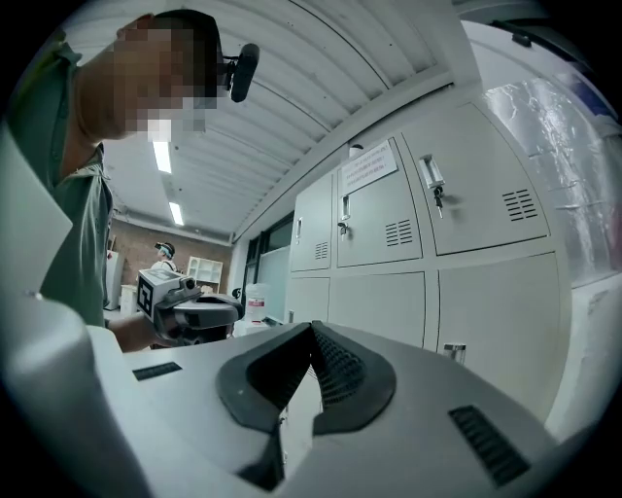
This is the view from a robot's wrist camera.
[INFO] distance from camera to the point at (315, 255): 22.9 inches
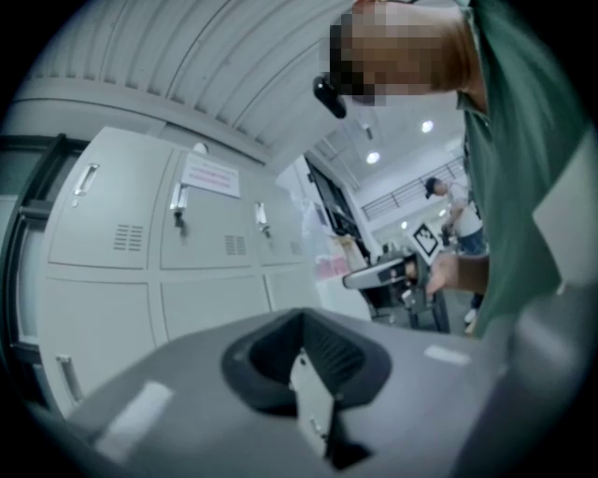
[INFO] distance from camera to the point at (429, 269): 7.1 inches
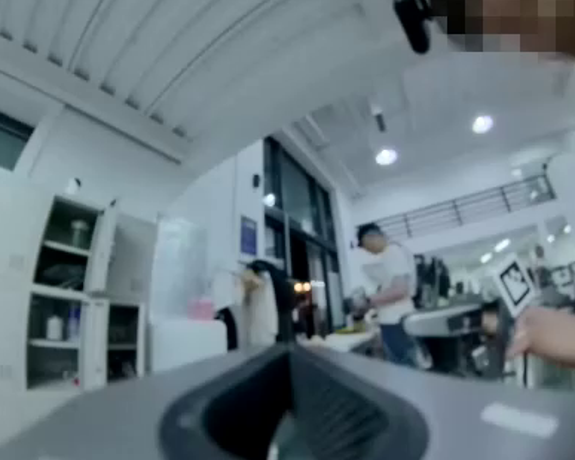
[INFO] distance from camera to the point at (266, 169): 161.1 inches
